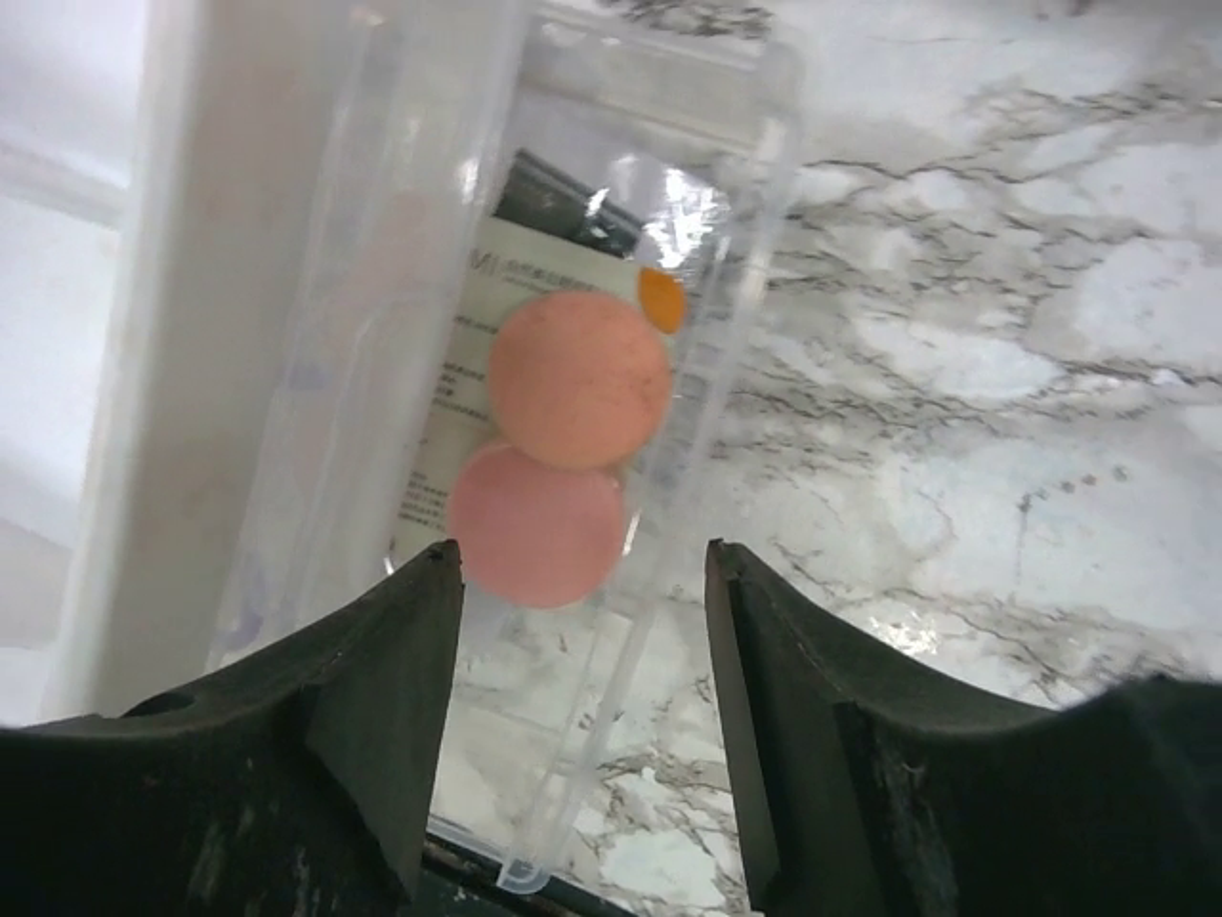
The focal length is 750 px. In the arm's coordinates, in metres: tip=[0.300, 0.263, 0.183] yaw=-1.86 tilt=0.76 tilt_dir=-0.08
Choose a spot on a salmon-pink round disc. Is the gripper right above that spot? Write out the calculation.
Salmon-pink round disc: at (537, 530)
Where the gripper would land: (682, 457)
Offset right in the image ≈ -0.033 m
Offset up in the image ≈ -0.010 m
Image right, in the arm's axes = (cos(yaw), sin(yaw)) = (cos(-1.86), sin(-1.86)) = (-0.285, -0.958)
Image up, in the arm's axes = (-sin(yaw), cos(yaw)) = (0.958, -0.285)
Move = offset right × image right + offset up × image up = -0.033 × (-0.285, -0.958) + (-0.010) × (0.958, -0.285) = (0.000, 0.034) m
Target = tip + move = (0.300, 0.263) + (0.000, 0.034) = (0.300, 0.297) m
Length of the move = √(0.000² + 0.034²) = 0.034 m
Lined up (within 0.02 m)? 0.034 ≥ 0.02, so no
